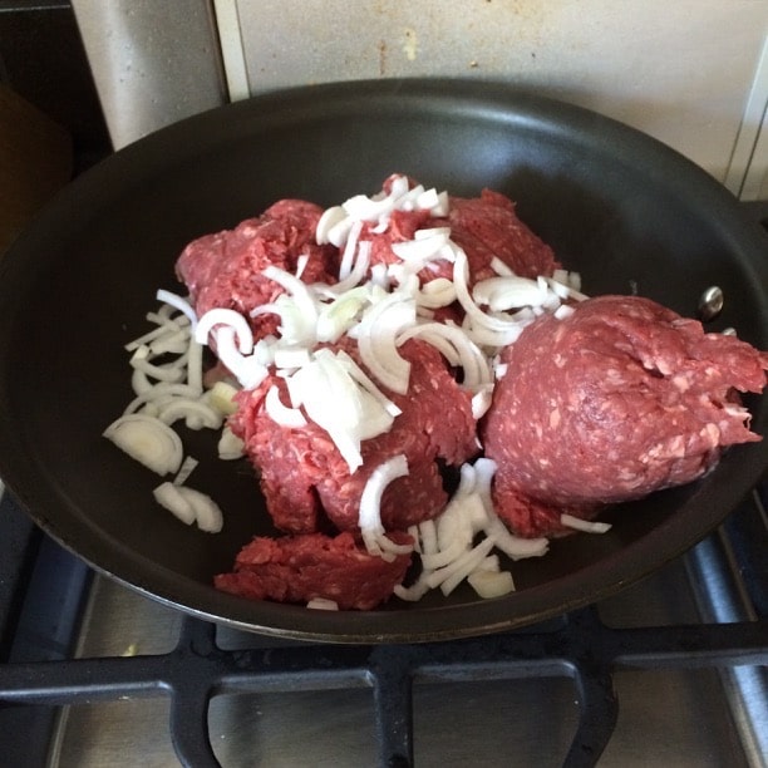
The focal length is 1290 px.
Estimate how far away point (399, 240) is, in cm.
55.0
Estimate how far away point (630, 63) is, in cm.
60.1
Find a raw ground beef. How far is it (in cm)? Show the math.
Position in the image: (613, 409)
Endpoints: (495, 459), (751, 346)
Span in the image = sqrt((751 - 495)^2 + (459 - 346)^2) = 280 px
Actual span: about 10.3 cm
Distance from the camera = focal length * actual span / span in the image = 1290 * 10.3 / 280 = 47.5 cm
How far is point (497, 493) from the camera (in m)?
0.528
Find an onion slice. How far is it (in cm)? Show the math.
Position in the image: (375, 507)
Endpoints: (374, 554), (387, 459)
Span in the image = sqrt((387 - 374)^2 + (554 - 459)^2) = 96 px
Actual span: about 3.7 cm
Distance from the camera = focal length * actual span / span in the image = 1290 * 3.7 / 96 = 49.7 cm
